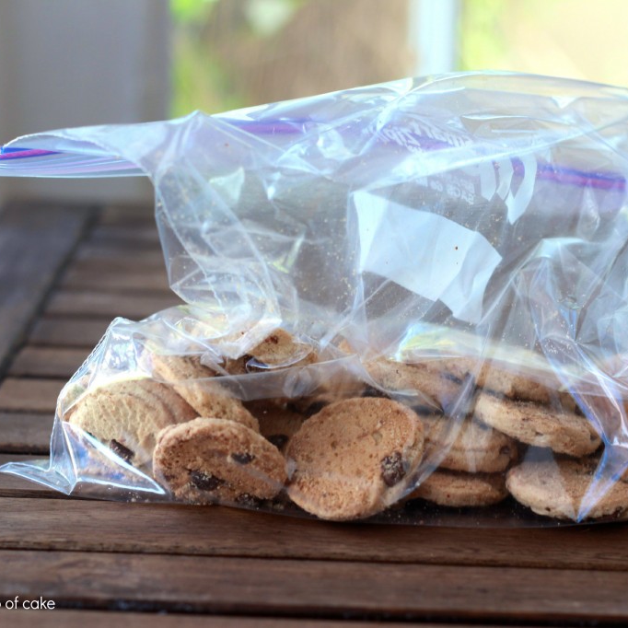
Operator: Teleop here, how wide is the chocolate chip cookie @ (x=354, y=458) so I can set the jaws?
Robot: Approx. 5.0 centimeters
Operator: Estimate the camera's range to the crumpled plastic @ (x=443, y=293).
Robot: Approx. 54.0 centimeters
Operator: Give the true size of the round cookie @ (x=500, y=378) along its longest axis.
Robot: Approx. 4.8 centimeters
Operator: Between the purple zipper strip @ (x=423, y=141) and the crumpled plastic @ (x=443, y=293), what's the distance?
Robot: Approx. 5.6 centimeters
